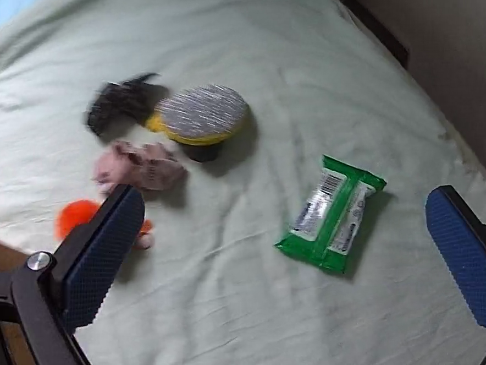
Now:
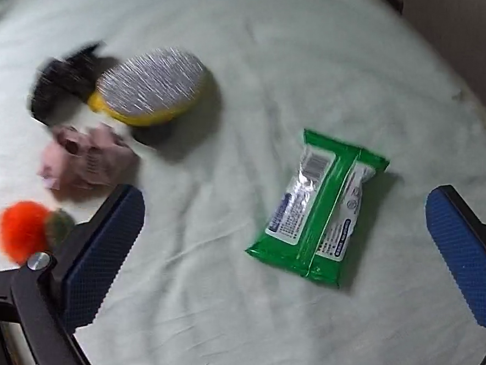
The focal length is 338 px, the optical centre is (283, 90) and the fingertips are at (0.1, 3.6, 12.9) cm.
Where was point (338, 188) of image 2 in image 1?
[347, 200]
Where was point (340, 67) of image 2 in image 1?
[353, 109]
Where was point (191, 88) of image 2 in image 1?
[235, 118]
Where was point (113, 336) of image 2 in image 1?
[153, 315]
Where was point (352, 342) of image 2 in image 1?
[352, 320]
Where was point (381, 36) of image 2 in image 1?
[387, 86]
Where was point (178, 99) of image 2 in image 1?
[225, 127]
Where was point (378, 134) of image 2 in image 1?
[379, 162]
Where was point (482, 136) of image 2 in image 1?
[462, 168]
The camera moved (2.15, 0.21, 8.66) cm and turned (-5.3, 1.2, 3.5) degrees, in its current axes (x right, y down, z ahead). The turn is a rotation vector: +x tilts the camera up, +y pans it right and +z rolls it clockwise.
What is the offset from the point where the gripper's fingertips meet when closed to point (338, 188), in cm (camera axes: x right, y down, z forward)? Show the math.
Match in image 1: (347, 200)
Lens distortion: too large to triangulate
Depth by eye ≈ 24.4 cm
Right of the camera ≈ 4.1 cm
Down from the camera ≈ 7.3 cm
Offset = (right, down, depth) - fingertips = (4.1, 7.3, 24.4) - (0.1, 3.6, 12.9) = (4.0, 3.7, 11.5) cm
Between the fingers? no
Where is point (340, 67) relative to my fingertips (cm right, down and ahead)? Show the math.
Match in image 1: (353, 109)
Lens distortion: small
With the camera's turn undone = (353, 109) rotated by (5.3, -1.2, -3.5) degrees = (346, 74)
Disparity in y = 74 - 67 = 7 px, too small to triangulate
Depth by eye ≈ 31.9 cm
Right of the camera = (x - centre x) · depth / focal length = (340 - 283) · 31.9 / 338 = 5.4 cm
Down from the camera = (y - centre y) · depth / focal length = (67 - 90) · 31.9 / 338 = -2.2 cm
Offset = (right, down, depth) - fingertips = (5.4, -2.2, 31.9) - (0.1, 3.6, 12.9) = (5.3, -5.8, 19.0) cm
Between the fingers? no
